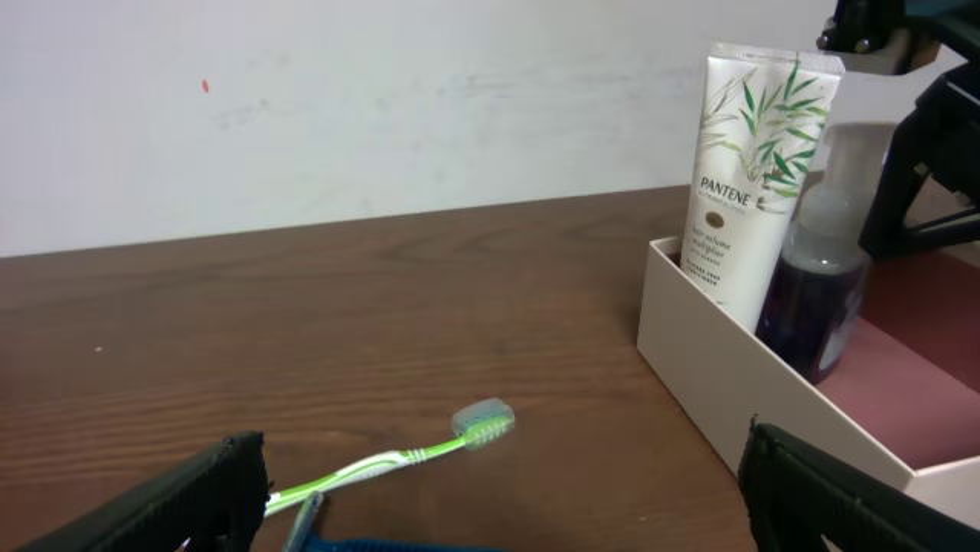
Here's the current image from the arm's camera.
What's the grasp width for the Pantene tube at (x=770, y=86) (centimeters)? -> 5.5 centimeters.
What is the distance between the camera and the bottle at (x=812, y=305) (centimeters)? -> 29.9 centimeters.
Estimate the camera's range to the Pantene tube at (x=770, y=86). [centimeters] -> 23.9 centimeters.
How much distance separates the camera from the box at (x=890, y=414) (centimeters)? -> 31.3 centimeters.
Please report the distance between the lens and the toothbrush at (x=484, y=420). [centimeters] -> 31.8 centimeters.
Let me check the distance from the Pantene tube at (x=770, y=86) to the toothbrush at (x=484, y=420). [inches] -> 9.6 inches.
